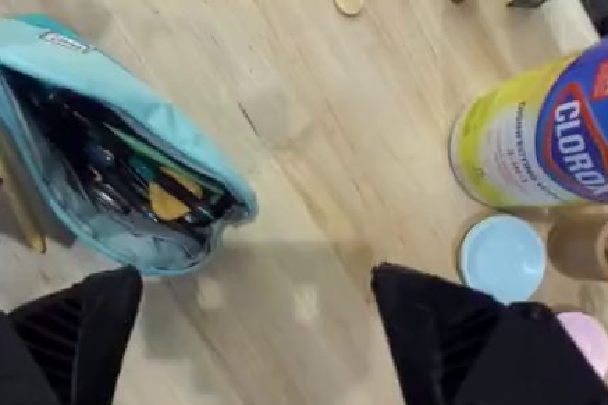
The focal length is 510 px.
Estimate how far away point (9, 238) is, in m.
0.408
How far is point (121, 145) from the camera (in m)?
0.376
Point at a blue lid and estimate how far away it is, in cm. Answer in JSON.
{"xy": [502, 245], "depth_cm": 44.8}
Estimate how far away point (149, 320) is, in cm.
42.4
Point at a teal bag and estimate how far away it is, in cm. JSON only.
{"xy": [29, 46], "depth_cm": 33.5}
